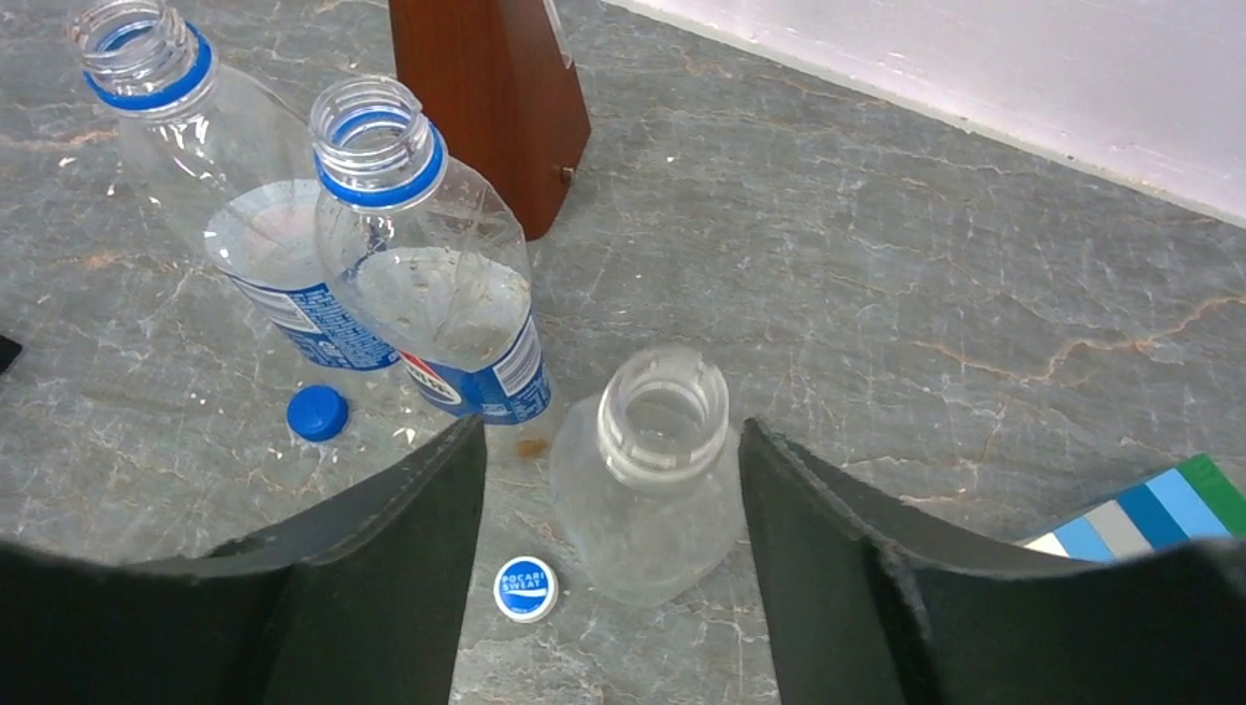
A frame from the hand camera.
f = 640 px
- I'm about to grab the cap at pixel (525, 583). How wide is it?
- 31 mm
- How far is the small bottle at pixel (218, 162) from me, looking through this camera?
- 186 mm
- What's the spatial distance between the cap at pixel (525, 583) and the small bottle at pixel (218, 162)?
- 219 mm
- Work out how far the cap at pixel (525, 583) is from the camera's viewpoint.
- 306 mm
